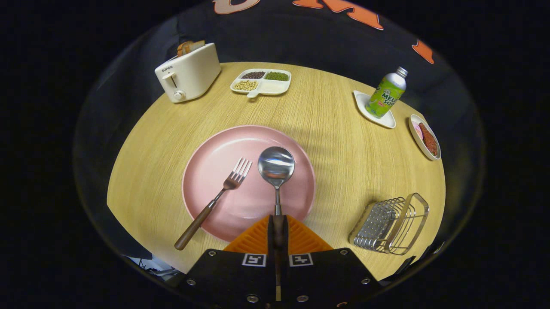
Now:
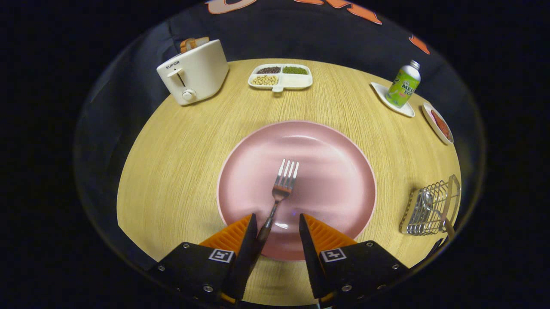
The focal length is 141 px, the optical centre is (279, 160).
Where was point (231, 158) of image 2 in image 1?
[198, 152]
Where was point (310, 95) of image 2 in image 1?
[282, 101]
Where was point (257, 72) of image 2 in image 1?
[242, 76]
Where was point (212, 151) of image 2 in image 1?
[189, 145]
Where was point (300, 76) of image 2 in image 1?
[279, 82]
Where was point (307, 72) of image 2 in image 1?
[288, 78]
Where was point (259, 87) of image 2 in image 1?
[238, 92]
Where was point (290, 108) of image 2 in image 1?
[259, 113]
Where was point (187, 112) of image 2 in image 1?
[178, 109]
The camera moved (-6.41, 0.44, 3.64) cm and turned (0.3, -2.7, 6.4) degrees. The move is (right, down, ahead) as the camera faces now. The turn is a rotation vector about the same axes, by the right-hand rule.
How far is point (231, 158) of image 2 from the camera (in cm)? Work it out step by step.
Match in image 1: (198, 152)
Lens distortion: too large to triangulate
Estimated depth ≈ 18.1 cm
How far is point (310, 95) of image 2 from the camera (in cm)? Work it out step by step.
Match in image 1: (282, 101)
Lens distortion: too large to triangulate
Estimated depth ≈ 28.2 cm
